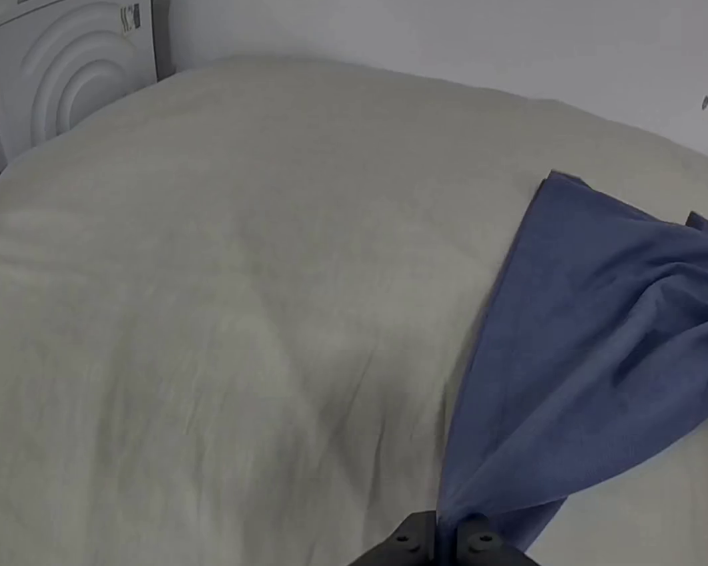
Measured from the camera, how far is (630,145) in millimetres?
644

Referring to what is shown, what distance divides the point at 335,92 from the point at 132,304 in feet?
1.818

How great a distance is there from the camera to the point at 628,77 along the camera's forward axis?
74.9 cm

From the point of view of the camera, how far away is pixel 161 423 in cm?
20.3

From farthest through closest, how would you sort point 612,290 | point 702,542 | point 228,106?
point 228,106, point 612,290, point 702,542

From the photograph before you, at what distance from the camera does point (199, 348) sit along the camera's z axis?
24.2 centimetres

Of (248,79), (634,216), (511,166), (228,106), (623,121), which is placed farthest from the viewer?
(623,121)

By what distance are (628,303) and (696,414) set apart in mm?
108

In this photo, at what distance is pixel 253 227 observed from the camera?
33.3 cm

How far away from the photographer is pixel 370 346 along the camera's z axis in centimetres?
24.2

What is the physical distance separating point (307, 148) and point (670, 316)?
427 millimetres

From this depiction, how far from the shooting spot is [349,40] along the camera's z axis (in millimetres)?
941

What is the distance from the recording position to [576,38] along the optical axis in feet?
2.442

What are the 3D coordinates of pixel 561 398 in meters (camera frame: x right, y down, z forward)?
(0.123, 0.067, 0.194)

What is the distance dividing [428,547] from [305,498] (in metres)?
0.117

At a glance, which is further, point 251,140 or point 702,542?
point 251,140

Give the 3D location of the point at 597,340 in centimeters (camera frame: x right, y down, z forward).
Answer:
(17.3, 3.7, 23.0)

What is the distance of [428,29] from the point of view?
0.863 m

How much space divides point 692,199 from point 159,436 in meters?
0.798

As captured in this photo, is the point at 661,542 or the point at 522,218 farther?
the point at 522,218

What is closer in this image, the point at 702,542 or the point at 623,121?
the point at 702,542

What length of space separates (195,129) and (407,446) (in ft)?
1.726

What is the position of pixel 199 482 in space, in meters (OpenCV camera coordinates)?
(-0.089, 0.101, 0.178)
